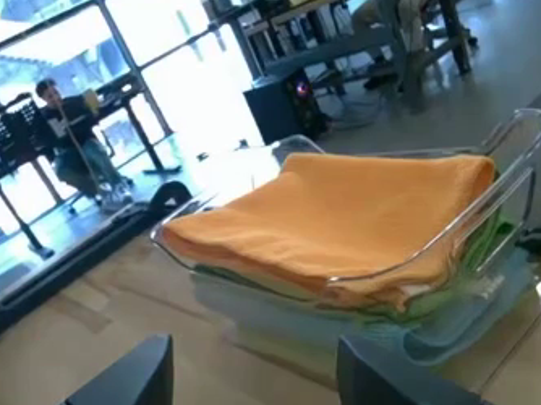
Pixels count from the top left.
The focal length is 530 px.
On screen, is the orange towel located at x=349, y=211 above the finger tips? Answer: Yes.
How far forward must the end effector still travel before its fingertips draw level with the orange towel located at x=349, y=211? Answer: Roughly 10 inches.
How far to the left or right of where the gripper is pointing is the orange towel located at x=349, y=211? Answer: 3 inches right.
